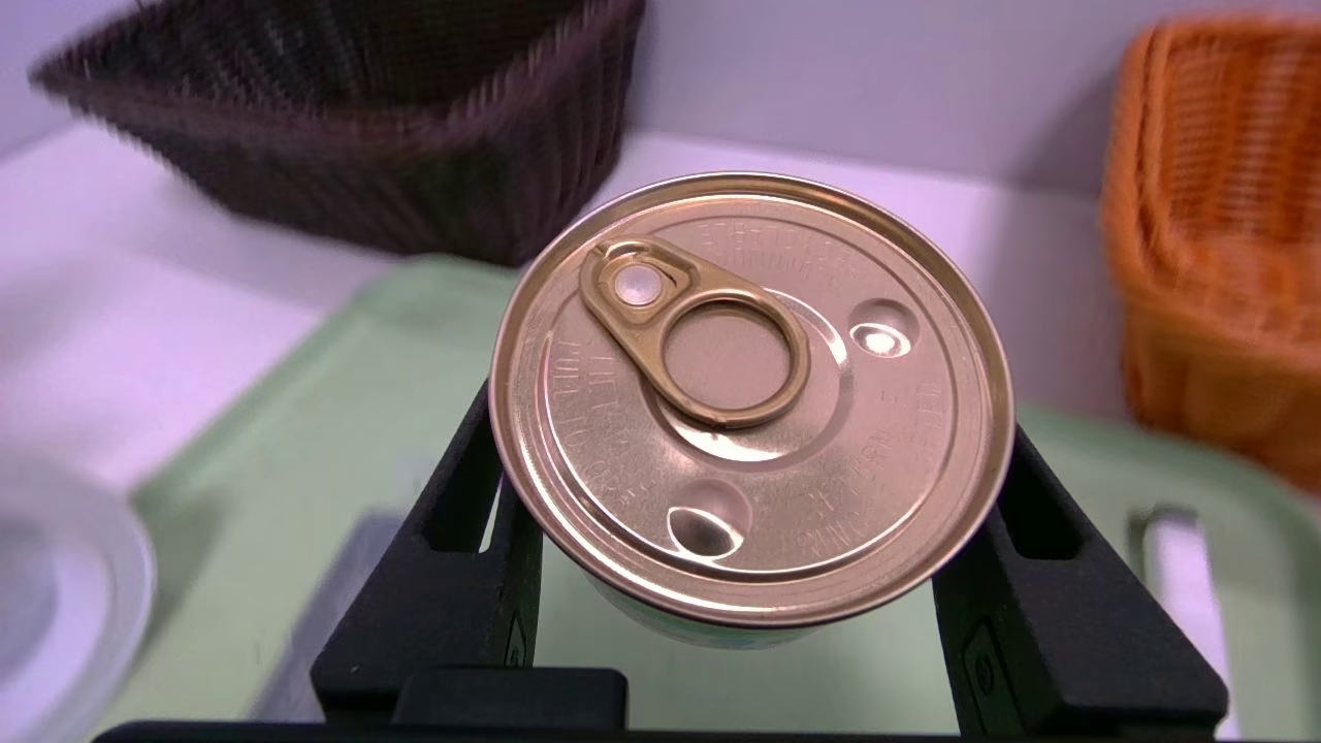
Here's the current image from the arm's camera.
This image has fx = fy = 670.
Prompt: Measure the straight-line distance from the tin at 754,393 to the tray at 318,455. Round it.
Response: My estimate is 24 cm.

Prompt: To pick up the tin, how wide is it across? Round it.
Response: Something like 7 cm.

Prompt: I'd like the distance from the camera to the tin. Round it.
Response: About 9 cm.

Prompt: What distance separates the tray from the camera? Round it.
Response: It's 27 cm away.

